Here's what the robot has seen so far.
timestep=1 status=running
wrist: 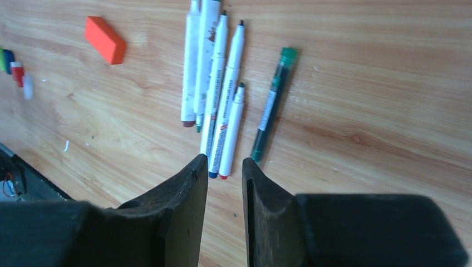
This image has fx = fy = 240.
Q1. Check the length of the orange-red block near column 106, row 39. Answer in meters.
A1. Approx. 0.055 m

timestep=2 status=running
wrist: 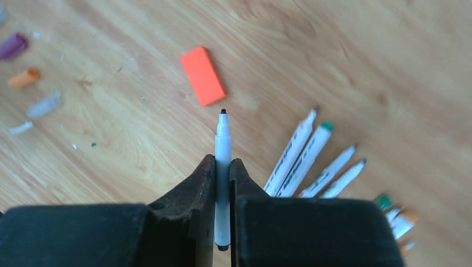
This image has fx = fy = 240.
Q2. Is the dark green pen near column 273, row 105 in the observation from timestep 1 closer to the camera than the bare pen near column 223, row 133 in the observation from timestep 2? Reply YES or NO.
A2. NO

